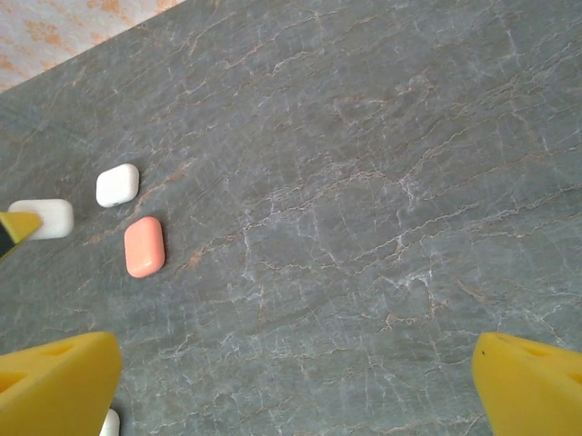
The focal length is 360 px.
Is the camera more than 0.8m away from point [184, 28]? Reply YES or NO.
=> NO
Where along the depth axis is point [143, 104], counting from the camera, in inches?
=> 17.7in
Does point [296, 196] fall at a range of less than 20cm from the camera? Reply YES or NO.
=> NO
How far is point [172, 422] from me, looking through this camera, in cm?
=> 31.3cm
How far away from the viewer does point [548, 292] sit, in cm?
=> 21.2cm
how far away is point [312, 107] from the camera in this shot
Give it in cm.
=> 32.6cm
